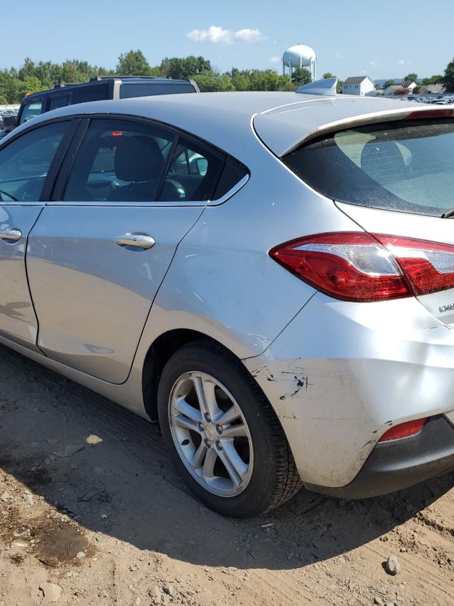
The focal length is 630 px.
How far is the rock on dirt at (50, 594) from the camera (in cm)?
237.9
